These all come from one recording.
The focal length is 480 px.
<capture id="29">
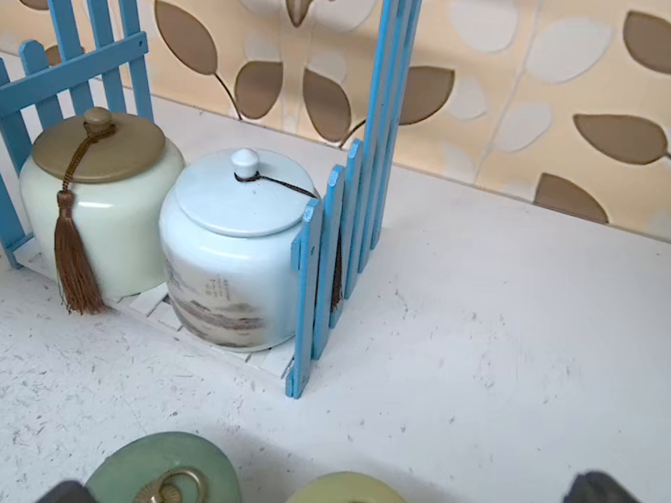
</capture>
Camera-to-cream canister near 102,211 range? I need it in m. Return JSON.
{"estimate_m": 0.350}
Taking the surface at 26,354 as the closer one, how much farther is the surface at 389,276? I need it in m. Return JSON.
{"estimate_m": 0.114}
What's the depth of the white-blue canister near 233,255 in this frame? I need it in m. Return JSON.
{"estimate_m": 0.307}
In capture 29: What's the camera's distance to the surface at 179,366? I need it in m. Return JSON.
{"estimate_m": 0.387}
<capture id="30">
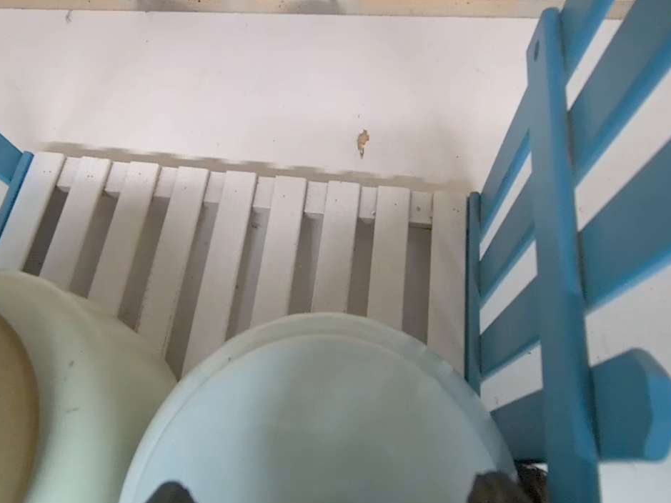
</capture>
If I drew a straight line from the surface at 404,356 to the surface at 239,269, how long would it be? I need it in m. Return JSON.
{"estimate_m": 0.162}
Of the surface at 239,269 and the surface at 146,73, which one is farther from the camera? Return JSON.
{"estimate": "surface at 146,73"}
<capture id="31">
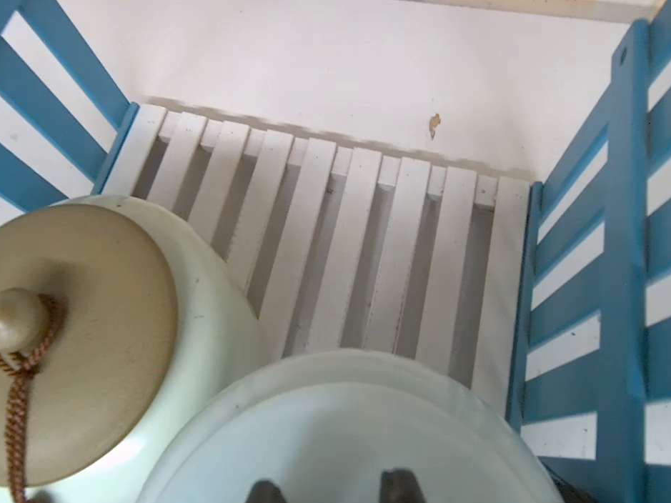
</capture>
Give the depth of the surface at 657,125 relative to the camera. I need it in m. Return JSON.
{"estimate_m": 0.166}
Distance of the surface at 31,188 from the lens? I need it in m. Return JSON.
{"estimate_m": 0.261}
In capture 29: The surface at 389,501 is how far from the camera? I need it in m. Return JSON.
{"estimate_m": 0.240}
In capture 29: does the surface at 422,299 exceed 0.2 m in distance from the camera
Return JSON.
{"estimate": true}
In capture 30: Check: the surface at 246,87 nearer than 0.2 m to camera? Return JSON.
{"estimate": false}
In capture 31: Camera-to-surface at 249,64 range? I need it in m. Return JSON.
{"estimate_m": 0.365}
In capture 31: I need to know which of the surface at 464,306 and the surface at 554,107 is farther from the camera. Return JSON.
{"estimate": "surface at 554,107"}
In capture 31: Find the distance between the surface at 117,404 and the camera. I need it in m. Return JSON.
{"estimate_m": 0.166}
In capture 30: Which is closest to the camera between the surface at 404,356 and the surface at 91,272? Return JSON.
{"estimate": "surface at 404,356"}
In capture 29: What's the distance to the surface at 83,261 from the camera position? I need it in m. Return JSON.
{"estimate_m": 0.362}
